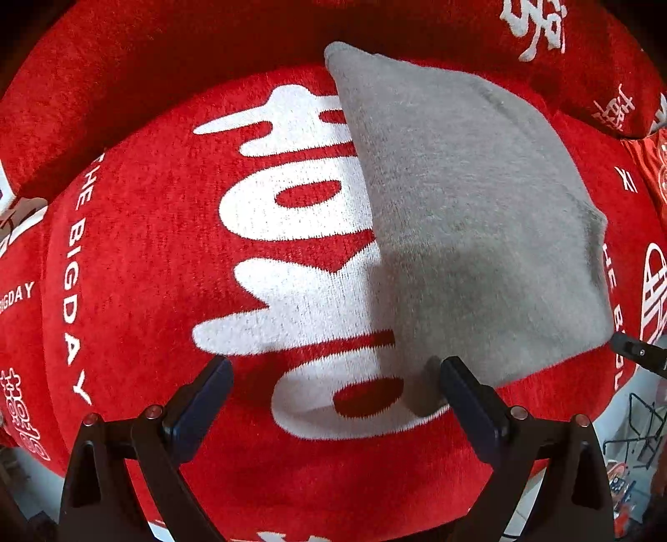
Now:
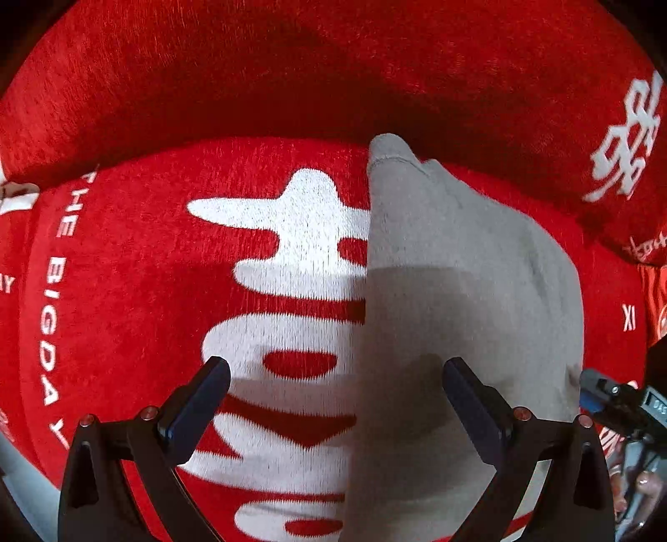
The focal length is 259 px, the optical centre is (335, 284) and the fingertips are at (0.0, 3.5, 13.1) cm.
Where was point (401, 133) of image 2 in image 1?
[345, 40]
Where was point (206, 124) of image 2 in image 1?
[198, 76]
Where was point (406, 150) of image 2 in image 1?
[352, 47]
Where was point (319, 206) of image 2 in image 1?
[298, 101]
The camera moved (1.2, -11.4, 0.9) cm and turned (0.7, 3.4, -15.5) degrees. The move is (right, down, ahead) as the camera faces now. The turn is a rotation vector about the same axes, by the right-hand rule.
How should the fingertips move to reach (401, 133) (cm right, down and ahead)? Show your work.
In image 1: (345, 40)
Lens distortion: too large to triangulate
Estimated depth ≈ 16.5 cm
Right of the camera ≈ 4.9 cm
Down from the camera ≈ -11.2 cm
Offset = (right, down, depth) − fingertips = (4.9, -11.2, 16.5) − (0.0, 3.5, 13.1) = (4.9, -14.7, 3.4) cm
Between the fingers? no
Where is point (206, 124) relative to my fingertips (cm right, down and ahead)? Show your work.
In image 1: (198, 76)
Lens distortion: too large to triangulate
Estimated depth ≈ 15.5 cm
Right of the camera ≈ -10.0 cm
Down from the camera ≈ -12.4 cm
Offset = (right, down, depth) − fingertips = (-10.0, -12.4, 15.5) − (0.0, 3.5, 13.1) = (-10.0, -15.9, 2.4) cm
Between the fingers? no
